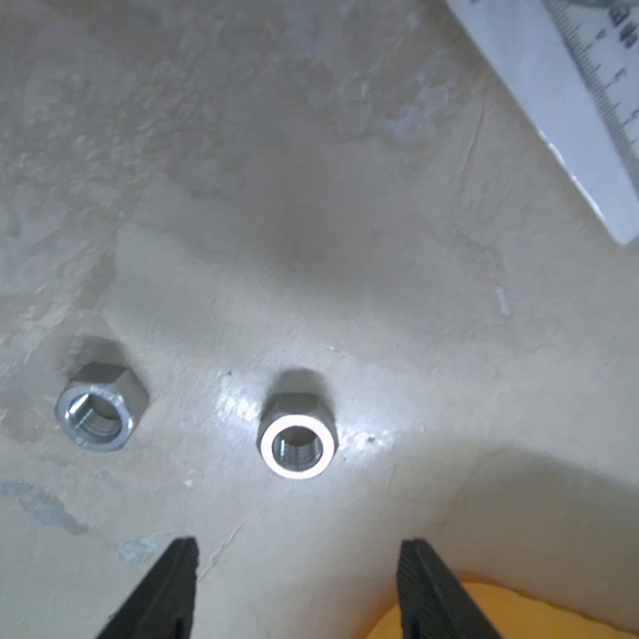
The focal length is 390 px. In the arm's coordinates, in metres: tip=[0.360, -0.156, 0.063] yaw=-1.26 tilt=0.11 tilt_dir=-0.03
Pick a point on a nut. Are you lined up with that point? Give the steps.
Nut: at (102, 402)
Where the gripper would land: (300, 461)
Error right in the image ≈ -0.064 m
Error up in the image ≈ 0.017 m
Image right, in the arm's axes = (cos(yaw), sin(yaw)) = (cos(-1.26), sin(-1.26)) = (0.306, -0.952)
Image up, in the arm's axes = (-sin(yaw), cos(yaw)) = (0.952, 0.306)
Move = error right · image right + error up · image up = -0.064 · (0.306, -0.952) + 0.017 · (0.952, 0.306) = (-0.003, 0.066) m
New position = tip + move = (0.360, -0.156) + (-0.003, 0.066) = (0.357, -0.090) m
Length of the move = √((-0.003)² + 0.066²) = 0.066 m
Lined up (within 0.02 m)? 0.066 ≥ 0.02, so no
